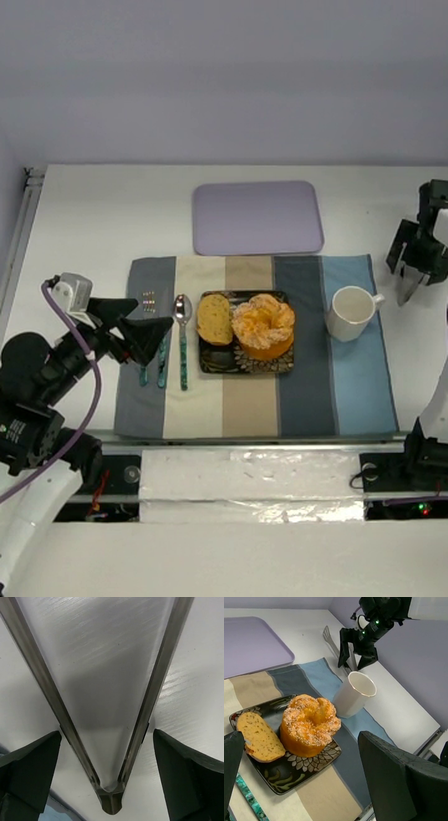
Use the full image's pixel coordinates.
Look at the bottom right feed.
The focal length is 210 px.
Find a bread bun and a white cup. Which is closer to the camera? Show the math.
Bread bun: pixel (309, 724), depth ≈ 43.3 cm
White cup: pixel (354, 694), depth ≈ 49.7 cm
Comparison: 43.3 < 49.7
Closer to the camera: bread bun
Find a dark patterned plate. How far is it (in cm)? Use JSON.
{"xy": [290, 776], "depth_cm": 40.6}
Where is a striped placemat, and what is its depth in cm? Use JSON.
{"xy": [320, 797], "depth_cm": 41.1}
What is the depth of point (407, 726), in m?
0.674
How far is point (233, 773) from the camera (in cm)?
12.8
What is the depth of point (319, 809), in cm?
39.7
